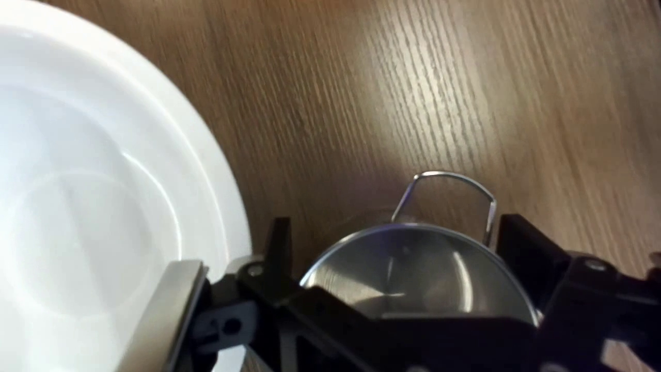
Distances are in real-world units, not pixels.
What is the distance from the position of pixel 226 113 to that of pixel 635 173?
0.705 feet

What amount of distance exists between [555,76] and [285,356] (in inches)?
7.42

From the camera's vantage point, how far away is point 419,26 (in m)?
0.197

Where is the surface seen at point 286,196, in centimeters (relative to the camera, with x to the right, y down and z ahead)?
(-2.4, 0.5, 20.5)

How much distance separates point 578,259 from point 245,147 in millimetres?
156

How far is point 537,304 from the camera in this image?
5.26 inches

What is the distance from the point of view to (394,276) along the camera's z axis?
188mm

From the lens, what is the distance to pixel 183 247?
181 millimetres

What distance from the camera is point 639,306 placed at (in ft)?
0.362

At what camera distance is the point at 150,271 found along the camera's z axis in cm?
19.2

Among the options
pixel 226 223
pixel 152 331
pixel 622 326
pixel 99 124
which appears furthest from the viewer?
pixel 99 124

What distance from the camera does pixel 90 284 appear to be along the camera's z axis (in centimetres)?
19.4

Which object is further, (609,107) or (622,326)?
(609,107)

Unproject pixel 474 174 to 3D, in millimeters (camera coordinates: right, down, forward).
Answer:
(76, -6, 199)

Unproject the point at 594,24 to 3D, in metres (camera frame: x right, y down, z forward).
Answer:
(0.133, -0.082, 0.191)

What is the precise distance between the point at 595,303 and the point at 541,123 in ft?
0.425

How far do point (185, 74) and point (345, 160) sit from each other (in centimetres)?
9.7

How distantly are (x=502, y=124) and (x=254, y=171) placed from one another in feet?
0.436

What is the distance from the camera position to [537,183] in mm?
198

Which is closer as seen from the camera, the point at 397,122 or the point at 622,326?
the point at 622,326

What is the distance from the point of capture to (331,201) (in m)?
0.203

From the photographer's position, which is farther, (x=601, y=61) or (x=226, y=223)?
(x=601, y=61)

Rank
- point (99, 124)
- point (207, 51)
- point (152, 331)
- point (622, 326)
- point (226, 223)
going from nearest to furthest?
point (152, 331) < point (622, 326) < point (226, 223) < point (99, 124) < point (207, 51)
